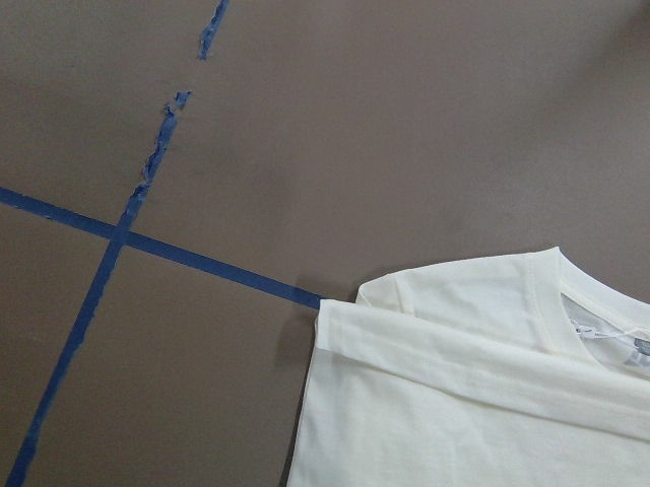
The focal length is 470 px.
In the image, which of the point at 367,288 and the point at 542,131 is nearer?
the point at 367,288

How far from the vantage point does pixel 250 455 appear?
0.307m

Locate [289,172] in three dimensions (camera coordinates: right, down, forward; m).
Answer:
(-0.026, -0.053, 0.344)

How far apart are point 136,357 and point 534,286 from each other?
284 mm

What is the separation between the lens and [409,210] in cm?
34.9

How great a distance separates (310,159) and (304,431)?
19.0cm

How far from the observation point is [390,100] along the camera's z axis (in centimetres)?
36.3

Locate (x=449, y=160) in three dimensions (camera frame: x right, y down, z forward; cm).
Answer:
(9.4, -6.5, 36.0)

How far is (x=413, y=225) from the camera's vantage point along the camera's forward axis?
34.7cm

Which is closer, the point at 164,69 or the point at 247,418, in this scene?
the point at 247,418

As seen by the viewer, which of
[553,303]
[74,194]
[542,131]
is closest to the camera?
[74,194]

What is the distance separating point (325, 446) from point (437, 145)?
23.2 centimetres

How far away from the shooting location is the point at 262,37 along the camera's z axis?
0.361 meters

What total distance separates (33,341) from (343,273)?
208 millimetres

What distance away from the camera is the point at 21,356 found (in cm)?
30.1

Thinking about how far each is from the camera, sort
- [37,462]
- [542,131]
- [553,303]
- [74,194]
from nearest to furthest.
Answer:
[37,462] → [74,194] → [553,303] → [542,131]

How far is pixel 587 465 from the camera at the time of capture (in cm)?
32.5

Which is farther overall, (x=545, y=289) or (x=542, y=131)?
(x=542, y=131)

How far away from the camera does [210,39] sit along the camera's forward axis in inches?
14.03

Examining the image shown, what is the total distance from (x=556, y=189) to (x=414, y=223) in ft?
0.385

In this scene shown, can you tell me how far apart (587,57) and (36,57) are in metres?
0.430

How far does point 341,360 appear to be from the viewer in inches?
12.67

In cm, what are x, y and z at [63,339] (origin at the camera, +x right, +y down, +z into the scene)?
(-17.0, 6.0, 30.6)
